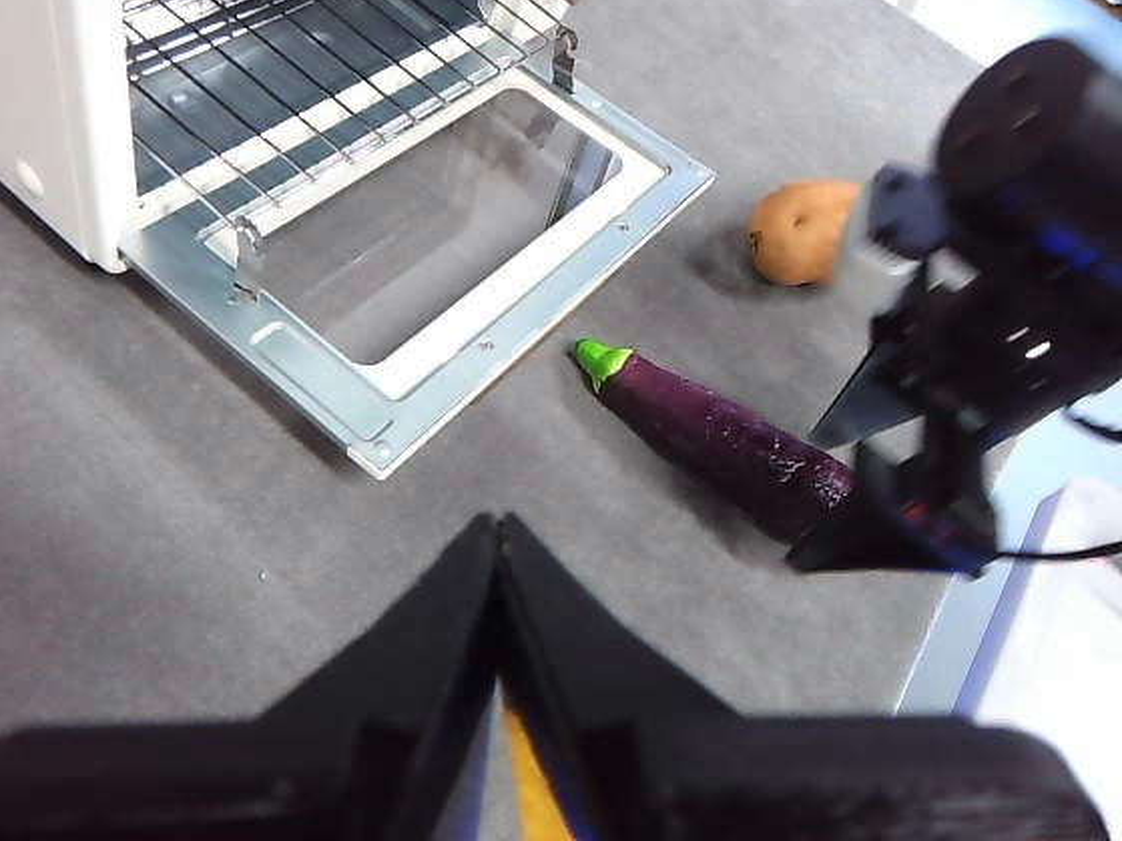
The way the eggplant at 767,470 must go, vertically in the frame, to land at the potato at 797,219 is up.
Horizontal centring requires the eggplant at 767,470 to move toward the left.
